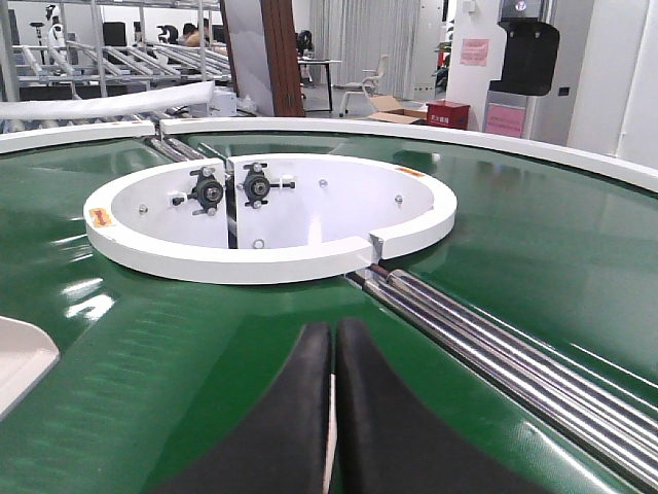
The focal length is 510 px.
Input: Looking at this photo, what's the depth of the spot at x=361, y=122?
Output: 1710 millimetres
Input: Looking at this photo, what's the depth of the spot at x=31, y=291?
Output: 623 millimetres
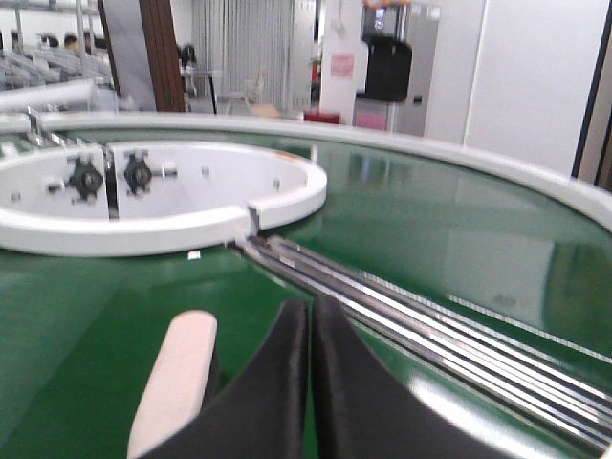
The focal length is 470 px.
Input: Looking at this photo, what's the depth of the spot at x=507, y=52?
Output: 3154 millimetres
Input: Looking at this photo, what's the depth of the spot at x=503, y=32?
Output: 3144 millimetres
